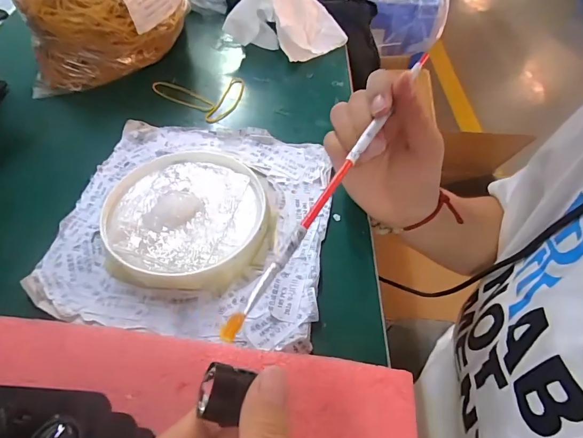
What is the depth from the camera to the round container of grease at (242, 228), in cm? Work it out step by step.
Edge pixels: (99, 220), (270, 220)
Actual size across the line of sight ≈ 13.0 cm
Apparent size = 270 − 99 = 171 px
Focal length ≈ 390 px
Distance = focal length × actual size ÷ apparent size = 390 × 13.0 ÷ 171 = 29.6 cm
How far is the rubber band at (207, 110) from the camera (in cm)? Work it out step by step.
Edge pixels: (153, 90), (244, 86)
Actual size across the line of sight ≈ 9.9 cm
Apparent size = √((244 − 153)² + (90 − 86)²) = 91 px
Distance = focal length × actual size ÷ apparent size = 390 × 9.9 ÷ 91 = 42.4 cm
